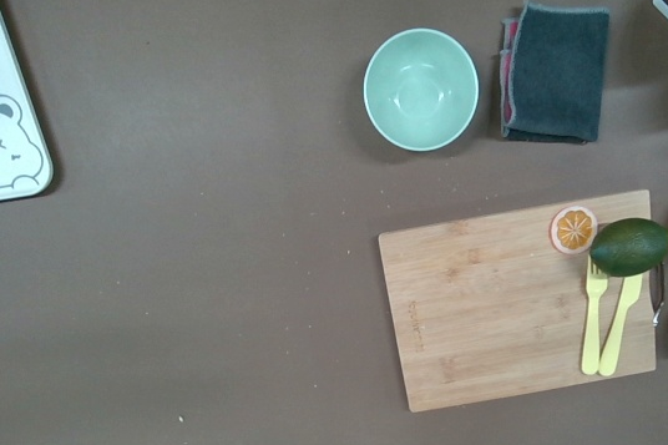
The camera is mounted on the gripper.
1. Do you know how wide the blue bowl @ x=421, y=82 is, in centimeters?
Approximately 11.9cm
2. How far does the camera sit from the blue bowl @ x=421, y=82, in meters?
Approximately 0.532m
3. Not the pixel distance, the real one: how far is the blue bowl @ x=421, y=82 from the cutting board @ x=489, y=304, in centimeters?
Approximately 27.1cm
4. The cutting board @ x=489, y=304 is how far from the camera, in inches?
Approximately 23.7in
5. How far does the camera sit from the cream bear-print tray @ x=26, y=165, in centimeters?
Approximately 55.5cm
